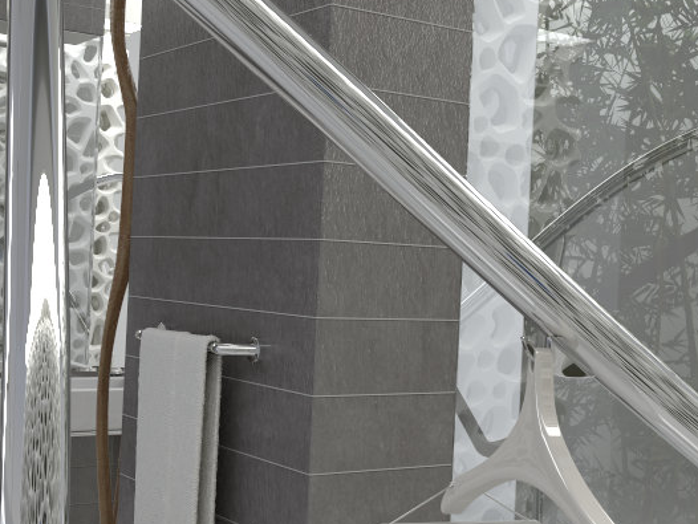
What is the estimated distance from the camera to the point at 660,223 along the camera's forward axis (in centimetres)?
247

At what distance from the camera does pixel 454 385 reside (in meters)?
2.17

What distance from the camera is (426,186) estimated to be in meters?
1.08

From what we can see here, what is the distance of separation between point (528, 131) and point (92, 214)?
2421 millimetres

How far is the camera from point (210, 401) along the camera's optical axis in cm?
219

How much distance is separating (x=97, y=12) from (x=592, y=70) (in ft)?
8.08

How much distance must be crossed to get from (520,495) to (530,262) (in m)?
1.25

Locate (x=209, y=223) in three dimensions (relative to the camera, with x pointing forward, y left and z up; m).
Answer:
(2.34, 0.28, 0.08)

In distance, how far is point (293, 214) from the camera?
207cm

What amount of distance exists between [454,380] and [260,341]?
363 mm

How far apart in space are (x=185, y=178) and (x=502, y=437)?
835 mm

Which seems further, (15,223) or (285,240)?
(285,240)

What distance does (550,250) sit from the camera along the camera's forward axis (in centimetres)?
229

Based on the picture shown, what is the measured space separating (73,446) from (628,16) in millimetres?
2606

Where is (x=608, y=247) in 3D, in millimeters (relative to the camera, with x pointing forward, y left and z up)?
(2385, -528, 30)

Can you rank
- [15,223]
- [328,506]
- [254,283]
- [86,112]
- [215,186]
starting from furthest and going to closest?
[86,112]
[215,186]
[254,283]
[328,506]
[15,223]

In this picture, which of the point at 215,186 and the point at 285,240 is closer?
the point at 285,240

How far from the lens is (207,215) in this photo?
235cm

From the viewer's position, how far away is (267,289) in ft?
7.02

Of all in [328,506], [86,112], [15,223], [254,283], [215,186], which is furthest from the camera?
[86,112]

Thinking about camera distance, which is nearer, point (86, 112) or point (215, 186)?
point (215, 186)

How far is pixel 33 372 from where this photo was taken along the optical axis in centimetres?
69

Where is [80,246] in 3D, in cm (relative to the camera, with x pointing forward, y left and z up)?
(429, 97, 6)
